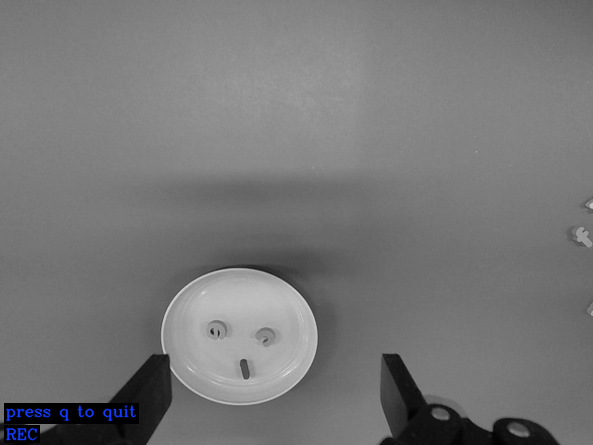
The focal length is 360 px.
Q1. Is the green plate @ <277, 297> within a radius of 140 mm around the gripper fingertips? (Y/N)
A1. N

